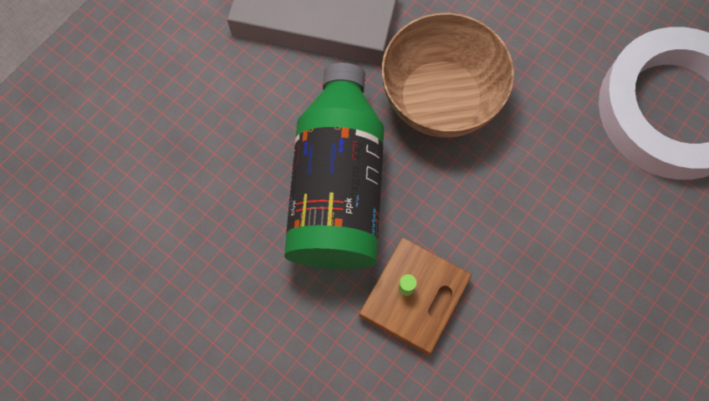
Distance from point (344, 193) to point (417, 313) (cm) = 9.7
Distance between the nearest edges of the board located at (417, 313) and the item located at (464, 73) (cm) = 7.4
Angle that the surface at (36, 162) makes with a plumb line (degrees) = 90
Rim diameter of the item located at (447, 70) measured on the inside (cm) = 9.0
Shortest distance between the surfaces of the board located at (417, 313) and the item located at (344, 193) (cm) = 0.9
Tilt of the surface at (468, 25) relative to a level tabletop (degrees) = 82
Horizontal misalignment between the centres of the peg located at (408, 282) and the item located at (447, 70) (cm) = 15.1
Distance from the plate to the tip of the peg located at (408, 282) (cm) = 1.9
